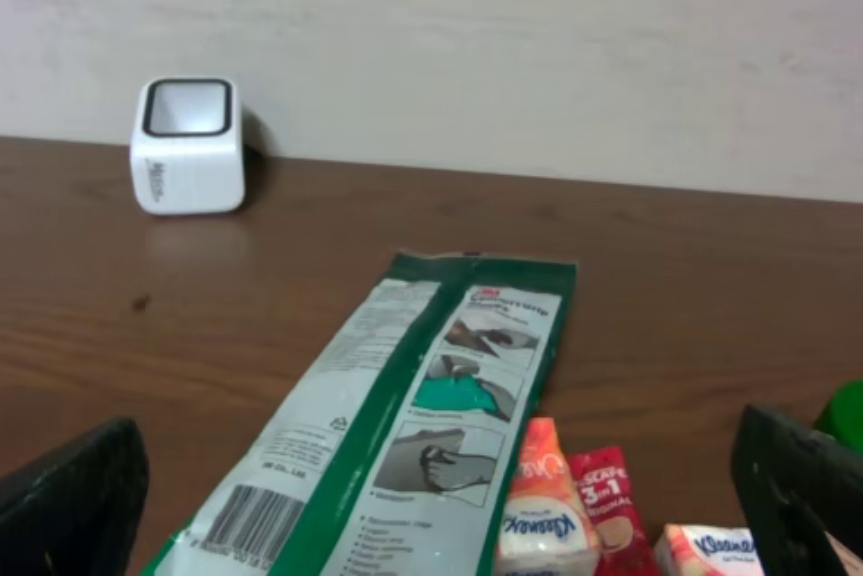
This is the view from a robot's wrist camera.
Prompt: The gripper should point straight at the barcode at pixel <256, 521>. How far must it move in each in-plane direction in centimeters? Reply in plain English.
Response: The alignment correction needed for the barcode at pixel <256, 521> in the gripper's own frame is 7.3 cm to the left and 13.5 cm down.

Prompt: to reach the green packet at pixel <364, 488> do the jaws go right?
Response: No.

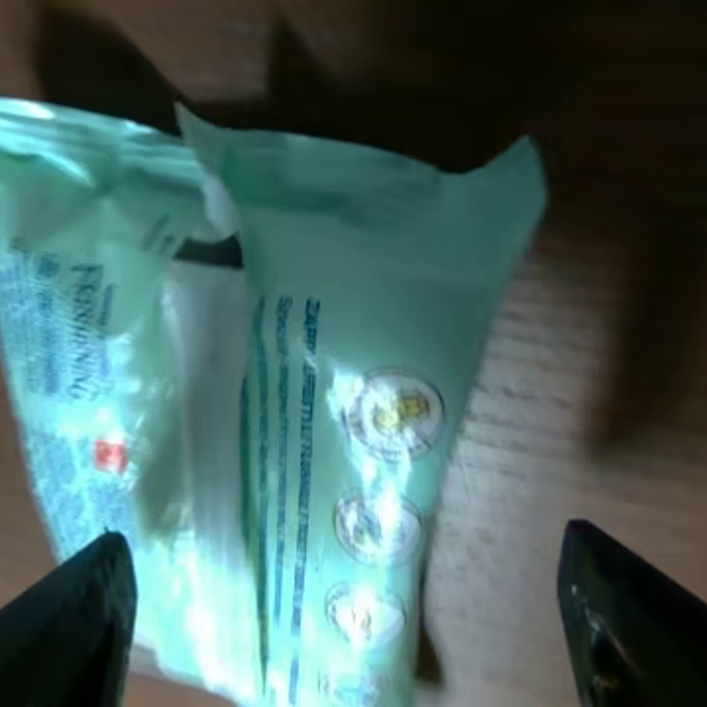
Prompt: The gripper should point straight at the green packet at pixel <118, 317>. How far must it move in each in-plane direction in centimeters? Reply in plain English.
Response: The alignment correction needed for the green packet at pixel <118, 317> in the gripper's own frame is 2.8 cm to the left and 4.0 cm up.

